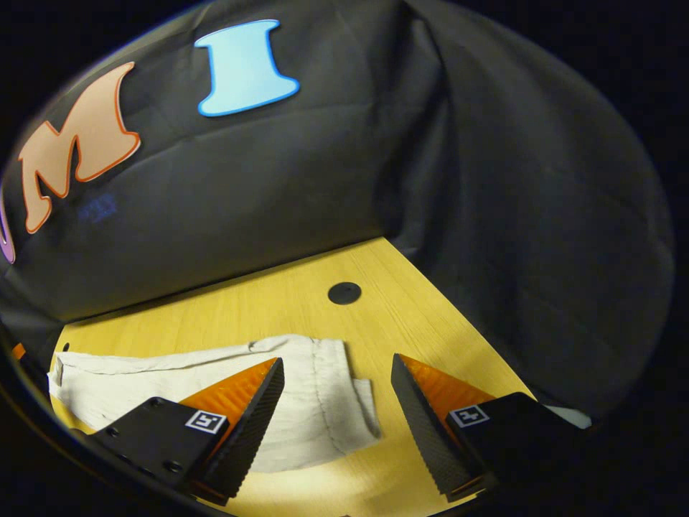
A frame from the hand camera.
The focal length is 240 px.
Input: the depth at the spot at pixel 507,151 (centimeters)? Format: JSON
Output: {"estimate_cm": 33.8}
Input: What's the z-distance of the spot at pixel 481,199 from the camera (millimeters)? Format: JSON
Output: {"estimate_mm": 455}
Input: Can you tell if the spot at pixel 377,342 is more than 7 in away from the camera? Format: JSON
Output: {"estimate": true}
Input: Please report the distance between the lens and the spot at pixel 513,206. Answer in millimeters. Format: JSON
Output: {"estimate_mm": 391}
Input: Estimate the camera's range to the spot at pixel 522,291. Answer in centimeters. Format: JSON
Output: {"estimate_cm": 42.6}
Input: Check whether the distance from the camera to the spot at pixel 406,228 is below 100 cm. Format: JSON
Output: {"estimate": true}
